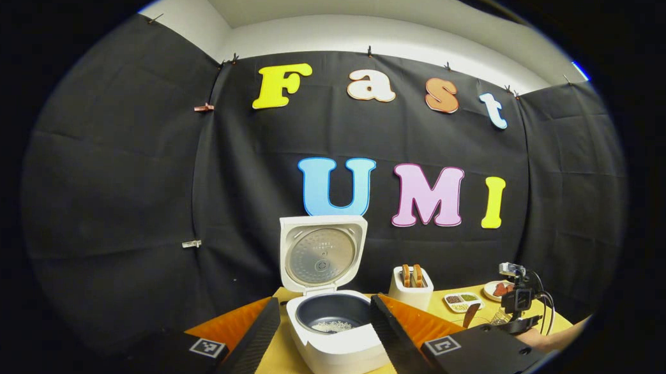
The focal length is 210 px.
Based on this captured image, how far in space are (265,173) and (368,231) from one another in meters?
0.53

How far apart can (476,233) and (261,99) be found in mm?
1284

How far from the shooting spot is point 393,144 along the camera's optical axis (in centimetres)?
86.2

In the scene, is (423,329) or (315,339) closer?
(423,329)

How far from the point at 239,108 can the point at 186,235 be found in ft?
2.43

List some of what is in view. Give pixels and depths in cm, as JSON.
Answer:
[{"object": "open rice cooker", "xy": [336, 343], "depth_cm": 26.3}]

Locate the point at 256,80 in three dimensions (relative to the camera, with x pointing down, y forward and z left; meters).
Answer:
(-0.647, 0.887, 0.383)

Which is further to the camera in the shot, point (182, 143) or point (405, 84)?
point (405, 84)

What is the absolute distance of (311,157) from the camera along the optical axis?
86.3cm

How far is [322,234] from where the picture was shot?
19.51 inches

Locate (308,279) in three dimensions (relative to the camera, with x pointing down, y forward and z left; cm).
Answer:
(28.8, 50.7, 6.4)

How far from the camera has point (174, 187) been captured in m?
0.68

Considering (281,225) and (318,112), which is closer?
(281,225)

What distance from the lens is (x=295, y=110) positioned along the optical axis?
0.88 m

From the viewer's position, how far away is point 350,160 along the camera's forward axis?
860mm

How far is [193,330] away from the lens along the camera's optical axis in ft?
0.21

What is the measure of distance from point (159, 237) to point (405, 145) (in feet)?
3.69

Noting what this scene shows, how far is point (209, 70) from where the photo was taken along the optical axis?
2.634ft
